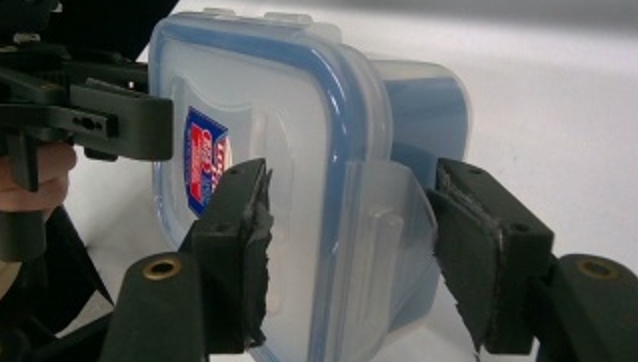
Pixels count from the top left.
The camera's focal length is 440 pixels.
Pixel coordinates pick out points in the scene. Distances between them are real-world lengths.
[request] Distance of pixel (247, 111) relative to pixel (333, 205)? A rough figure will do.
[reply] About 41 millimetres.
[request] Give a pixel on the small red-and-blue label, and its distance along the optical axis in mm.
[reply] (205, 163), 138 millimetres
